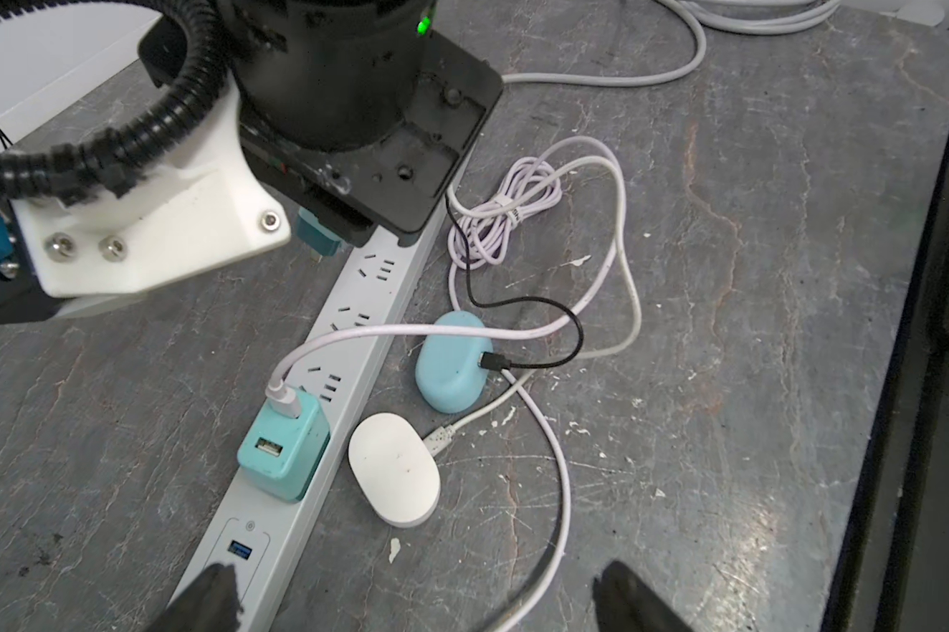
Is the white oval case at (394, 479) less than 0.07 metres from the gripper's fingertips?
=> no
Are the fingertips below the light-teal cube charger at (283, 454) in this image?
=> Yes.
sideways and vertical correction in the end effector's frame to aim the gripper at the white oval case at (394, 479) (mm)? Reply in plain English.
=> In the end effector's frame, pointing the fingers straight at the white oval case at (394, 479) calls for a shift of 10 millimetres to the left and 106 millimetres down.
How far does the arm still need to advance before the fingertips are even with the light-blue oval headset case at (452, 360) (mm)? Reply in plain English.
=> To be level with the light-blue oval headset case at (452, 360), the gripper must still advance 179 millimetres.
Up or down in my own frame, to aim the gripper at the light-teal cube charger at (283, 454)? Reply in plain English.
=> In the gripper's own frame, pointing straight at the light-teal cube charger at (283, 454) requires the gripper to move down.
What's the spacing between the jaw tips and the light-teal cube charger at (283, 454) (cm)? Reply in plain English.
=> Measured at the fingertips, my distance to the light-teal cube charger at (283, 454) is 13.5 centimetres.
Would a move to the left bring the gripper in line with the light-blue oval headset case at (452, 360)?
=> no
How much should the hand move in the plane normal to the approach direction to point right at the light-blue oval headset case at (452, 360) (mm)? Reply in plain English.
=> To center the light-blue oval headset case at (452, 360) on the tool axis, the gripper moves 23 millimetres to the right and 69 millimetres down.
